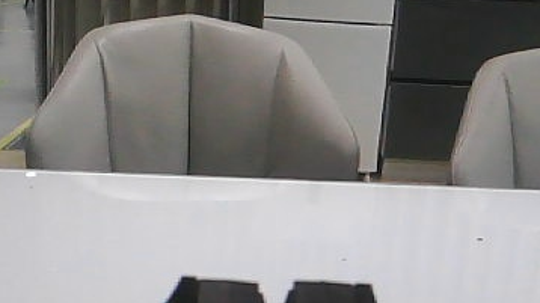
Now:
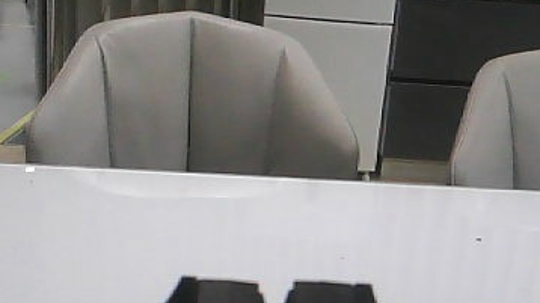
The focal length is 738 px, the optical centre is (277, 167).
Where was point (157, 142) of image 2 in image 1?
[157, 145]
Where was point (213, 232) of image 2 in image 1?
[214, 235]
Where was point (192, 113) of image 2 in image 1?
[192, 116]
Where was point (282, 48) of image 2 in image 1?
[281, 50]
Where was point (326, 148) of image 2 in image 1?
[326, 149]
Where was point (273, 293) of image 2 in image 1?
[273, 293]
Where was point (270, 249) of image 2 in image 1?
[271, 251]
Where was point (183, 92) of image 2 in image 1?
[182, 95]
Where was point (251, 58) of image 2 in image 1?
[250, 60]
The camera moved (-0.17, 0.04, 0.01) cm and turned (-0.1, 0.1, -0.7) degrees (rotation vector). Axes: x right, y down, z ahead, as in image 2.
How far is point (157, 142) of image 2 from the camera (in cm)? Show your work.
Match in image 1: (157, 145)
Lens distortion: small
Corrected for the turn = (157, 145) rotated by (0.1, -0.1, 0.7) degrees = (156, 142)
Parallax in x = 156 − 157 = -1 px, too small to triangulate
Depth ≈ 116.4 cm
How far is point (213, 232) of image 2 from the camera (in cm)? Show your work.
Match in image 1: (214, 235)
Lens distortion: small
Corrected for the turn = (214, 235) rotated by (0.1, -0.1, 0.7) degrees = (212, 233)
Parallax in x = 212 − 213 = -1 px, too small to triangulate
Depth ≈ 73.5 cm
